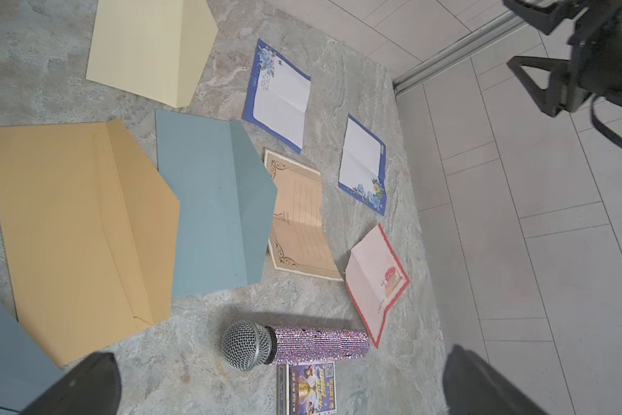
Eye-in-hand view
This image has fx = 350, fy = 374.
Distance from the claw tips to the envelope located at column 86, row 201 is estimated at 0.339 metres.
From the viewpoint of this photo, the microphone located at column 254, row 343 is 0.388 metres away.
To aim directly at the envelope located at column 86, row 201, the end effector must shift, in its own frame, down.
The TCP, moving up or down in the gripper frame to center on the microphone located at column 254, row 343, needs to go 0.252 metres down.
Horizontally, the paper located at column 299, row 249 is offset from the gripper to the right.
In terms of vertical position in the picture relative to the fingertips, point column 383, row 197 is further up.
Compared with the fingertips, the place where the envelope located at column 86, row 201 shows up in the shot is higher.
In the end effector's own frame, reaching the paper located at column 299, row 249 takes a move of 0.024 metres right, 0.242 metres down and 0.336 metres forward.
